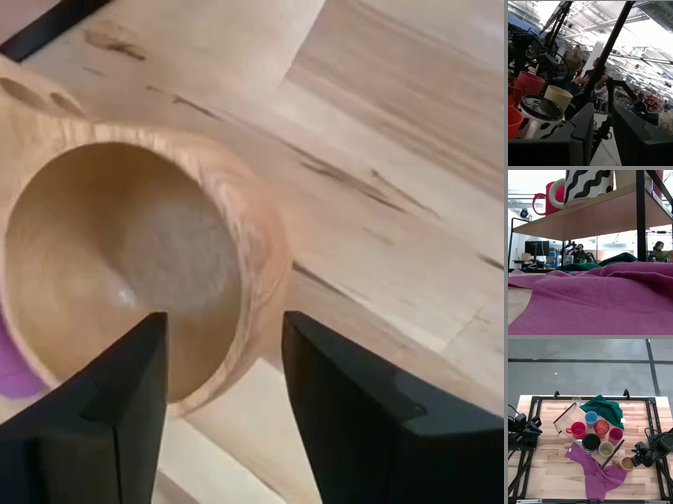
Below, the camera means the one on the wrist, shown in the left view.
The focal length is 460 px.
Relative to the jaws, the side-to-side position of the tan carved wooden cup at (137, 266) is 3.1cm to the left.
